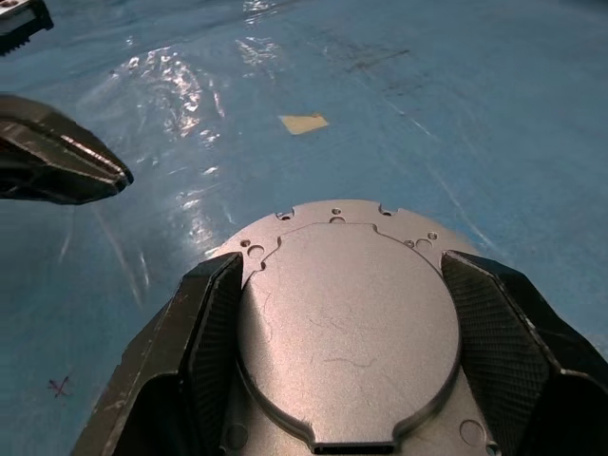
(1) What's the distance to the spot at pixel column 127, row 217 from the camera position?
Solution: Around 206 mm.
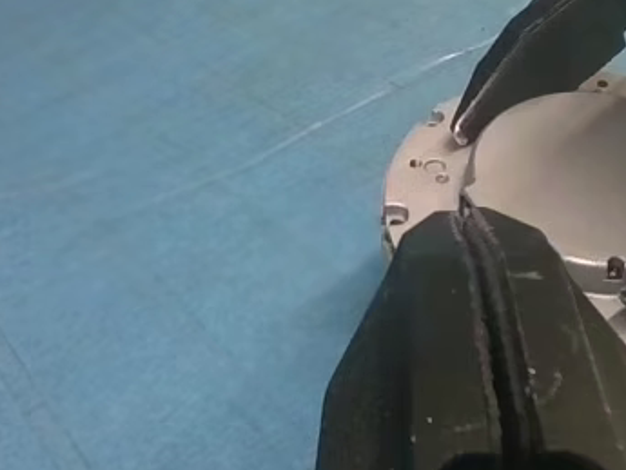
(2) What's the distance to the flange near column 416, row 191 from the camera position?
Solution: Around 163 mm.
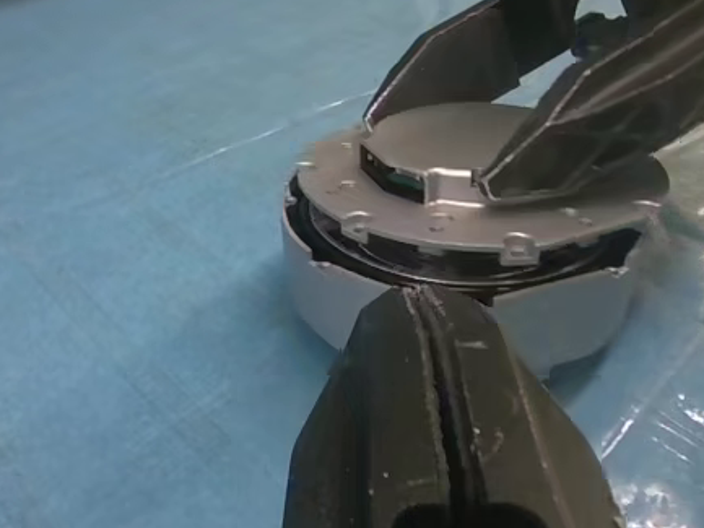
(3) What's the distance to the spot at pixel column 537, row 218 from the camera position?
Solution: Around 138 mm.
